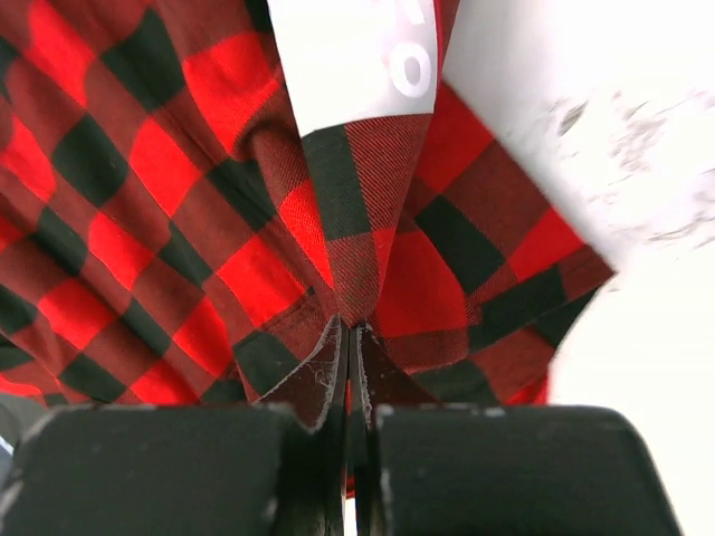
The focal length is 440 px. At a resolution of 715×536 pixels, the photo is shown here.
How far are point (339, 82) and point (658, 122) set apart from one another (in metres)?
0.138

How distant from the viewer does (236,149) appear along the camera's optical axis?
20.1cm

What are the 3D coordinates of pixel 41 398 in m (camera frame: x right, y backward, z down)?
(-0.252, -0.347, 0.104)

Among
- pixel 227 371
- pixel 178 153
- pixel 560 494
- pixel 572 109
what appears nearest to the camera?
pixel 560 494

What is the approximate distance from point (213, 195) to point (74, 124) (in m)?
0.100

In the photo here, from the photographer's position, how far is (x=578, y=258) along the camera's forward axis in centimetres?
20.2

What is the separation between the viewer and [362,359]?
10.5 cm

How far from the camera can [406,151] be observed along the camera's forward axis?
0.462 ft

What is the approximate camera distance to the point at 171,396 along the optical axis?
0.303 m

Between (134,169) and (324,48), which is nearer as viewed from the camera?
(324,48)

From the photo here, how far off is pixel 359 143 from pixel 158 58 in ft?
0.494

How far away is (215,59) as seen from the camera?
194mm

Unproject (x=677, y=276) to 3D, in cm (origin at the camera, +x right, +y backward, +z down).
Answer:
(14.7, -19.7, 0.3)

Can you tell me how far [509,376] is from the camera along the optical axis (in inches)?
8.67

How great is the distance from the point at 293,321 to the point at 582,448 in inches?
8.39

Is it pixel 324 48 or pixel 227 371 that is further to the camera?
pixel 227 371

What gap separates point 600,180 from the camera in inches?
7.56

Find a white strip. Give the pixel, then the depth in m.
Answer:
(358,61), 0.134 m
